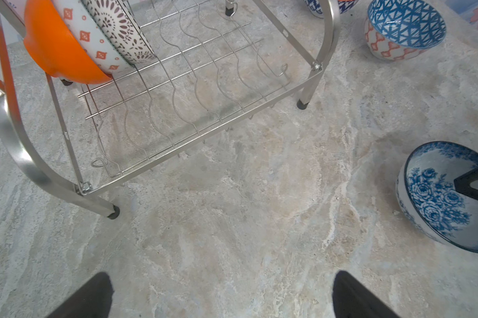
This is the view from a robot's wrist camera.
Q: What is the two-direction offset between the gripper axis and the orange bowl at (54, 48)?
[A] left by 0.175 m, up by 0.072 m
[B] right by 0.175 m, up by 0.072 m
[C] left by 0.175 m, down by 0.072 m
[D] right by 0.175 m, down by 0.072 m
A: [A]
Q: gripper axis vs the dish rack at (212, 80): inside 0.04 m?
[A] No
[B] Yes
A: [B]
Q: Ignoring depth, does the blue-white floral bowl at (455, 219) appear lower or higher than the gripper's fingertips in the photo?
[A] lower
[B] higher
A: [B]
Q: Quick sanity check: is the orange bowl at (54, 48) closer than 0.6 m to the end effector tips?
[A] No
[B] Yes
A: [B]
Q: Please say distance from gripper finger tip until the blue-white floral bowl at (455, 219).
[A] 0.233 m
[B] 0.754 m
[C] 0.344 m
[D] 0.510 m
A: [C]
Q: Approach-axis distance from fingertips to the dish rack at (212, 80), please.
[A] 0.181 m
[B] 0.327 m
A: [B]
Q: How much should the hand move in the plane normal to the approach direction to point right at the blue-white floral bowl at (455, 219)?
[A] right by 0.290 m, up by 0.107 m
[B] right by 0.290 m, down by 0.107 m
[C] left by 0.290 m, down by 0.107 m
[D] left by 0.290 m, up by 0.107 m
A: [B]
